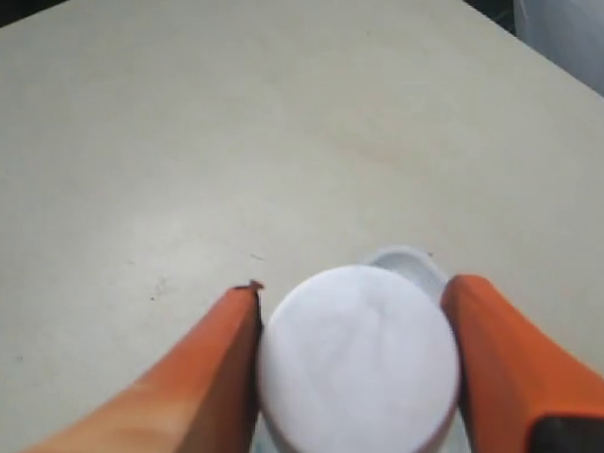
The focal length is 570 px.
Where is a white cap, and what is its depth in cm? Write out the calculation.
Pixel: (359, 374)
Edge pixels: (259, 369), (459, 369)
Size in the image = 459 - 259 = 200 px
True size ≈ 3.3 cm
Distance from the camera = focal length · true size / size in the image = 570 · 3.3 / 200 = 9.4 cm
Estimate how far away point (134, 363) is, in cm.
39.3
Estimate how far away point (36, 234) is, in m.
0.46
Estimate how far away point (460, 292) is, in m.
0.11
